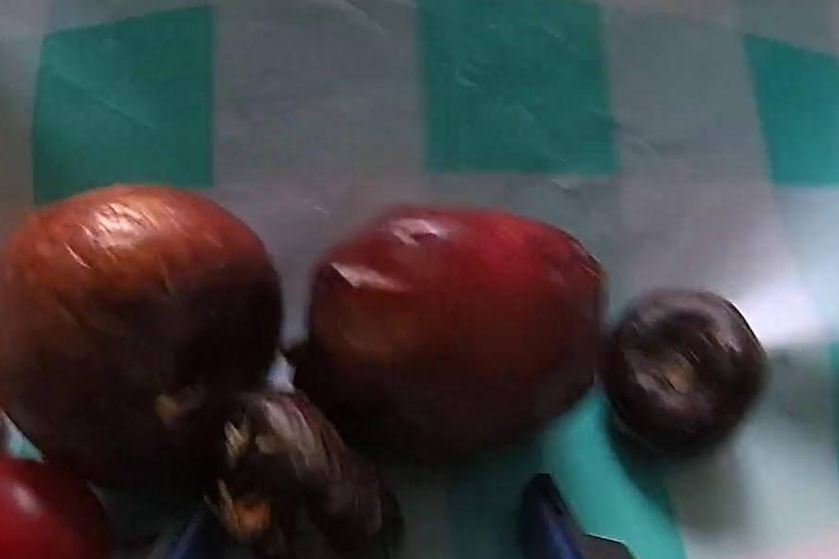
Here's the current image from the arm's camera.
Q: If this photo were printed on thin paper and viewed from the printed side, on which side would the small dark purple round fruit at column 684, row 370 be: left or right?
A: right
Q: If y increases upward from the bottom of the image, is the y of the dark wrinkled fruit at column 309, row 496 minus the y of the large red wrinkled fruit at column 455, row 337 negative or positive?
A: negative
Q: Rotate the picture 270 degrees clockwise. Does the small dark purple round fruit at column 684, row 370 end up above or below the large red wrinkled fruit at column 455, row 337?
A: above
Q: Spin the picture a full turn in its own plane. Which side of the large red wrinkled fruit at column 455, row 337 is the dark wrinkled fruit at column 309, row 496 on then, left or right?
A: left
